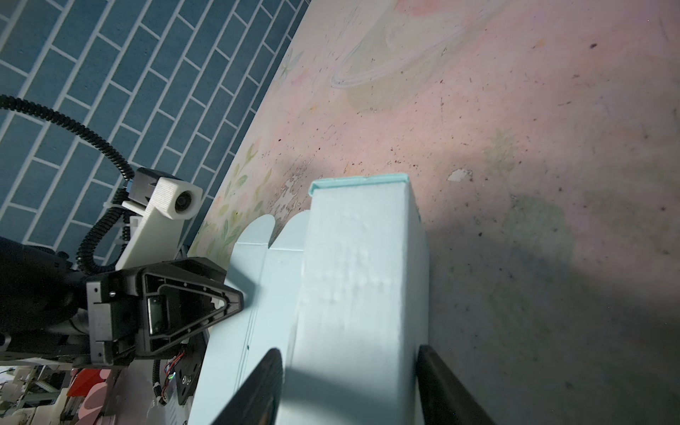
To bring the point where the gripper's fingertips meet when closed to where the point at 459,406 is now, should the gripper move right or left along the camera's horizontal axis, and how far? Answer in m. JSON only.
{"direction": "right", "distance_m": 0.032}

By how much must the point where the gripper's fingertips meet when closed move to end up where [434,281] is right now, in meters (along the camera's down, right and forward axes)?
(-0.011, 0.064, 0.075)

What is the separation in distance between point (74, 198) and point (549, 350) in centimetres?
77.2

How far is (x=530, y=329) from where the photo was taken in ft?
0.417

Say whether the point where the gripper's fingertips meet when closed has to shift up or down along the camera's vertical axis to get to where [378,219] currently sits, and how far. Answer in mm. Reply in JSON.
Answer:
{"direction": "up", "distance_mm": 51}

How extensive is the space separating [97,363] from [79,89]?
0.552 metres

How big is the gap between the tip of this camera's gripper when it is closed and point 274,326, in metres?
0.116

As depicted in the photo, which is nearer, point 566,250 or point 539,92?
point 566,250

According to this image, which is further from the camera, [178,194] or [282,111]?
[282,111]

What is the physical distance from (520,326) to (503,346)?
0.046ft

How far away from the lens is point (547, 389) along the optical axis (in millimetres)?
116

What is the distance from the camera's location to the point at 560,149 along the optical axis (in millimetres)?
146

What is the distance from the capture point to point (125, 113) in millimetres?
511

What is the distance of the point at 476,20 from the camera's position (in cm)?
22.6

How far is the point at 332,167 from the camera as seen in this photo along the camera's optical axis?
0.302 m

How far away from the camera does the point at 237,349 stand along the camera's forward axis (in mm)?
195

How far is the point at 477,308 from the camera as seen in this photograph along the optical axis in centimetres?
14.6

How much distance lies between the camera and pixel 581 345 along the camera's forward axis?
0.372 feet

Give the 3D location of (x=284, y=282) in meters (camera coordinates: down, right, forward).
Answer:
(0.049, -0.052, 0.207)

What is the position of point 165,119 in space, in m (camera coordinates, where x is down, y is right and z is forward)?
(-0.224, -0.417, 0.555)

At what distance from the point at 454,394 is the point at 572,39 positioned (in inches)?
8.84

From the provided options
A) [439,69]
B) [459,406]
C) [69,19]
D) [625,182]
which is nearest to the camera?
[459,406]

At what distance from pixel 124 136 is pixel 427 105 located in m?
0.633

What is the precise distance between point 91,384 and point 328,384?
927mm

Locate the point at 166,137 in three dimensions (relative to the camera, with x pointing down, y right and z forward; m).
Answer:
(-0.186, -0.422, 0.564)

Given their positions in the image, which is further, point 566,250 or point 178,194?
point 178,194

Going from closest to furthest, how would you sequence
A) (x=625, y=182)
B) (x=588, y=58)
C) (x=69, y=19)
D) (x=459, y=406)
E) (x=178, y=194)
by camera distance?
(x=459, y=406) → (x=625, y=182) → (x=588, y=58) → (x=178, y=194) → (x=69, y=19)
